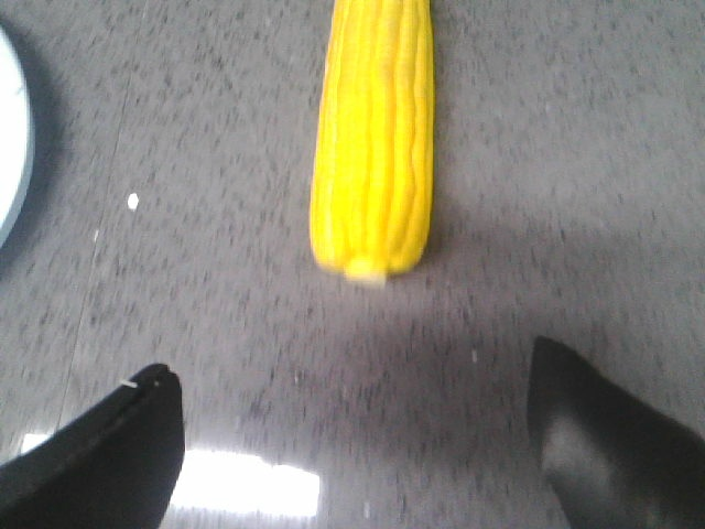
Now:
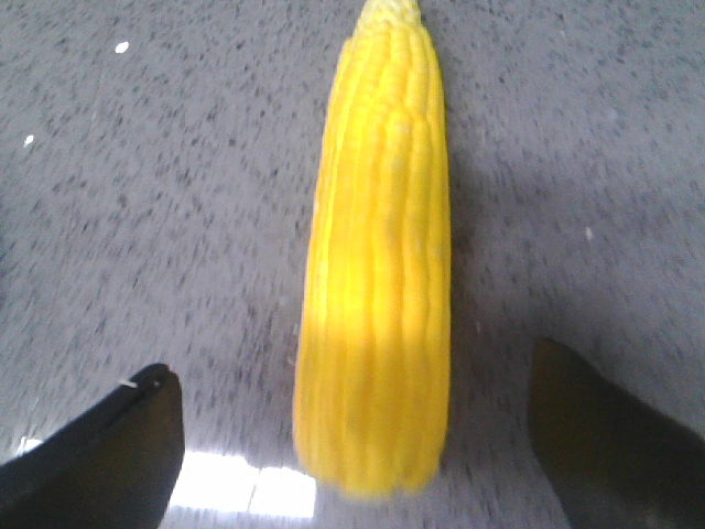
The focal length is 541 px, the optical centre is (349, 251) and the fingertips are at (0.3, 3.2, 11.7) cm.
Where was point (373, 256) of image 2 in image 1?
[372, 90]
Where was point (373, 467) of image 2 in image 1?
[372, 235]
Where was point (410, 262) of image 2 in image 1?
[401, 95]
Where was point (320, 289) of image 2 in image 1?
[330, 120]
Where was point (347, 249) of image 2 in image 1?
[352, 88]
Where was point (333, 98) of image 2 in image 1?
out of view
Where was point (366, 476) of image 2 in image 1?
[367, 244]
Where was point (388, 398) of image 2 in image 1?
[383, 189]
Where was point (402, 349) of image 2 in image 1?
[394, 157]
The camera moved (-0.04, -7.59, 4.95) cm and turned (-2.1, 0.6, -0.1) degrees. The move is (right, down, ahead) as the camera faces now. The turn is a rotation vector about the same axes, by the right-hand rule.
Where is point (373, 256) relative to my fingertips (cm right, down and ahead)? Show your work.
Match in image 1: (372, 90)
Lens distortion: small
Without the rotation = (372, 90) rotated by (2.1, -0.6, 0.1) degrees = (367, 68)
Shift in y = 68 - 256 = -188 px
Pixels from centre = 68 - 251 = -183 px
Depth = (focal length * move down - pixels from centre * move ahead) / shift = (541 * (-7.59) - (-183) * 4.95) / (-188) = (-4106.19 - (-905.85)) / (-188) = -3200.34 / (-188) = 17.0 cm
Right of the camera = (x - centre x) * depth / focal length = (373 - 349) * 17.0 / 541 = 0.8 cm
Down from the camera = (y - centre y) * depth / focal length = (256 - 251) * 17.0 / 541 = 0.2 cm
From the fingertips = (right, down, depth) - fingertips = (0.8, 0.2, 17.0) - (0.3, 3.2, 11.7) = (0.5, -3.0, 5.3) cm
Would the fingertips close on that exact spot? no
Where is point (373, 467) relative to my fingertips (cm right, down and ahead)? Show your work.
Match in image 1: (372, 235)
Lens distortion: small
Without the rotation = (372, 235) rotated by (2.1, -0.6, 0.1) degrees = (366, 215)
Shift in y = 215 - 467 = -252 px
Pixels from centre = 215 - 251 = -36 px
Depth = (focal length * move down - pixels from centre * move ahead) / shift = (541 * (-7.59) - (-36) * 4.95) / (-252) = (-4106.19 - (-178.2)) / (-252) = -3927.99 / (-252) = 15.6 cm
Right of the camera = (x - centre x) * depth / focal length = (373 - 349) * 15.6 / 541 = 0.7 cm
Down from the camera = (y - centre y) * depth / focal length = (467 - 251) * 15.6 / 541 = 6.2 cm
From the fingertips = (right, down, depth) - fingertips = (0.7, 6.2, 15.6) - (0.3, 3.2, 11.7) = (0.4, 3.0, 3.9) cm
Would the fingertips close on that exact spot? no
